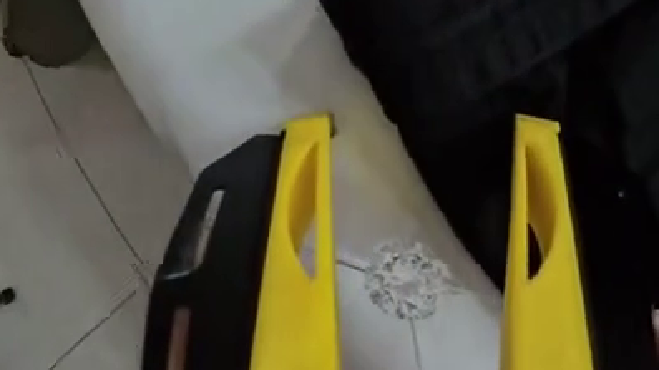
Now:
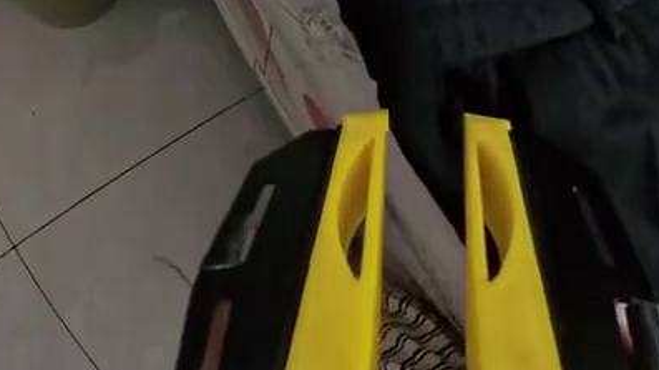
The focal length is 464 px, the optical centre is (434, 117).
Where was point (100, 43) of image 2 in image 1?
hidden
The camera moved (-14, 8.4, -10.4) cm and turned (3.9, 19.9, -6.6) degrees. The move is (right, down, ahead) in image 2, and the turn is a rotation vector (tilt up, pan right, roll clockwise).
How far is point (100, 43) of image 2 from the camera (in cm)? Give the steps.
Match in image 1: hidden, so can't triangulate
Depth by eye ≈ 92.3 cm
